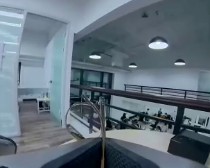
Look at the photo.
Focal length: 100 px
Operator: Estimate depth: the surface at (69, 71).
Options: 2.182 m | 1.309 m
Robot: 2.182 m
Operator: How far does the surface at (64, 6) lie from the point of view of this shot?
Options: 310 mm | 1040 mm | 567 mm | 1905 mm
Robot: 1905 mm
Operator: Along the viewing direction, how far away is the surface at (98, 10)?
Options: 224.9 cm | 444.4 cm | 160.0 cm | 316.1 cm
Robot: 160.0 cm
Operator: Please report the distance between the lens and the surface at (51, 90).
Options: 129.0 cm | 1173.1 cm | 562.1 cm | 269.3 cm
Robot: 269.3 cm
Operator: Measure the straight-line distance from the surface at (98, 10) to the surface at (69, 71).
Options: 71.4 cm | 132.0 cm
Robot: 132.0 cm
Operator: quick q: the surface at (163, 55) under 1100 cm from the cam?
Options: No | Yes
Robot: Yes
